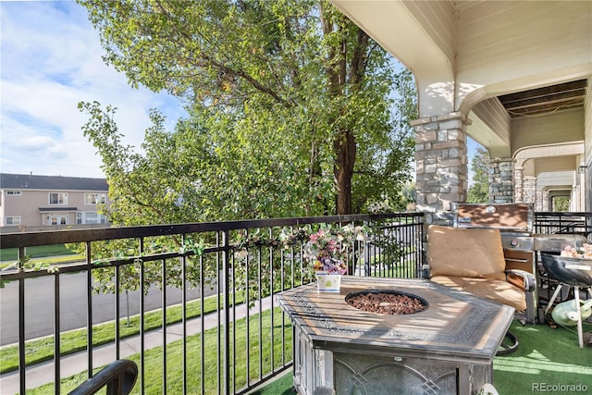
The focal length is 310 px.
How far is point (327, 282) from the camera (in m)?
1.65
